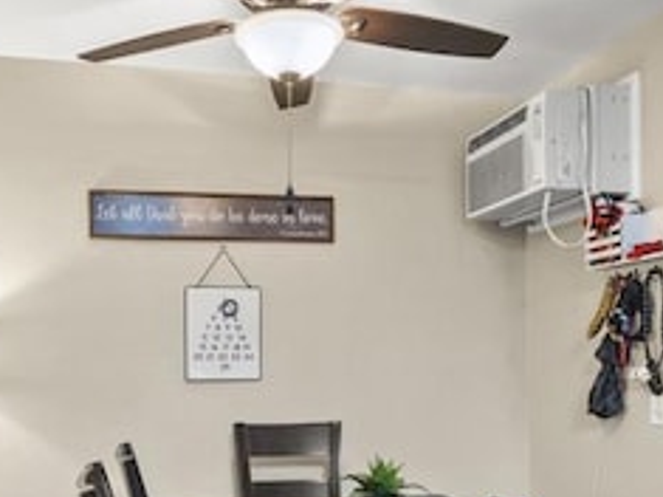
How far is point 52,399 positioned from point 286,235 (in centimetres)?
131

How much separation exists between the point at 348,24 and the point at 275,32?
0.29 m

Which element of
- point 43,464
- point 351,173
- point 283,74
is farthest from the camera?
point 351,173

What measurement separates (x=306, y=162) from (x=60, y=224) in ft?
3.88

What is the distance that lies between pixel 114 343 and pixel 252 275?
71 centimetres

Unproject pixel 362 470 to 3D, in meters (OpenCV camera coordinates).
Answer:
(0.14, 1.09, 3.73)

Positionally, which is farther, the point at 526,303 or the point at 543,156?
the point at 526,303

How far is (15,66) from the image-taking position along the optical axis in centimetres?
353

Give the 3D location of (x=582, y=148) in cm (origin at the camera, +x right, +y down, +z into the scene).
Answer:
(100, -37, 337)

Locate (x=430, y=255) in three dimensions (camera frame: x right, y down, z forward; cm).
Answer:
(47, 6, 399)

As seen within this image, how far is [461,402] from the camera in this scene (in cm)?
392

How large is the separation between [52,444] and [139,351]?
1.85 feet

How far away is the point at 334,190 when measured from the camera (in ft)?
12.7

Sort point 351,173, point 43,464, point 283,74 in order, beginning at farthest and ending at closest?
1. point 351,173
2. point 43,464
3. point 283,74

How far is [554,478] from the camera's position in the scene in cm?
372

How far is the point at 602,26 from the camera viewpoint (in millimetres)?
3425

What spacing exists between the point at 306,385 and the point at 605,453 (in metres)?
1.35

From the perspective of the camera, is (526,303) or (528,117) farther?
(526,303)

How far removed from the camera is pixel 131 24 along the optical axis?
3.18m

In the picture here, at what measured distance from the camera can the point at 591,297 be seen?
356 centimetres

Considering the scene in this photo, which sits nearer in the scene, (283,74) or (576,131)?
(283,74)

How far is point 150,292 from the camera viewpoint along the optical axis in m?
3.55

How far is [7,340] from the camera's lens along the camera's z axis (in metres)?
3.33
